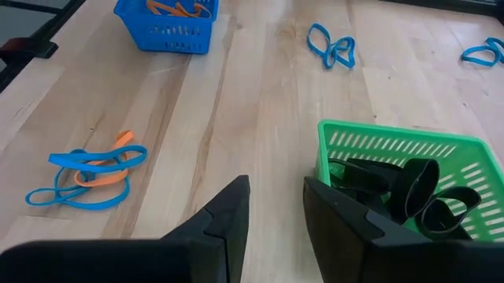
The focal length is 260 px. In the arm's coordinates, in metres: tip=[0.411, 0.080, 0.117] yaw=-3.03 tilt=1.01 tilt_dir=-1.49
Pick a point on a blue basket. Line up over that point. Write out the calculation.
Blue basket: at (165, 32)
Going straight down, the gripper lands at: (258, 255)
Gap right in the image: about -0.114 m
Gap up in the image: about 0.235 m
Image right, in the arm's axes = (cos(yaw), sin(yaw)) = (cos(-3.03), sin(-3.03)) = (-0.994, -0.111)
Image up, in the arm's axes = (-sin(yaw), cos(yaw)) = (0.111, -0.994)
Move = gap right * image right + gap up * image up = -0.114 * (-0.994, -0.111) + 0.235 * (0.111, -0.994) = (0.139, -0.221) m
Target = tip + move = (0.411, 0.080) + (0.139, -0.221) = (0.550, -0.141) m
Distance to move = sqrt(0.139^2 + (-0.221)^2) = 0.261 m
Lined up to begin with (within 0.02 m)? 0.261 >= 0.02, so no
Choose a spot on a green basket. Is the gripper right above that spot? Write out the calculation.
Green basket: at (375, 142)
Going straight down, the gripper lands at: (258, 255)
Gap right in the image: about 0.105 m
Gap up in the image: about 0.090 m
Image right, in the arm's axes = (cos(yaw), sin(yaw)) = (cos(-3.03), sin(-3.03)) = (-0.994, -0.111)
Image up, in the arm's axes = (-sin(yaw), cos(yaw)) = (0.111, -0.994)
Move = gap right * image right + gap up * image up = 0.105 * (-0.994, -0.111) + 0.090 * (0.111, -0.994) = (-0.094, -0.101) m
Target = tip + move = (0.411, 0.080) + (-0.094, -0.101) = (0.317, -0.021) m
Distance to move = sqrt((-0.094)^2 + (-0.101)^2) = 0.138 m
Lined up (within 0.02 m)? 0.138 >= 0.02, so no
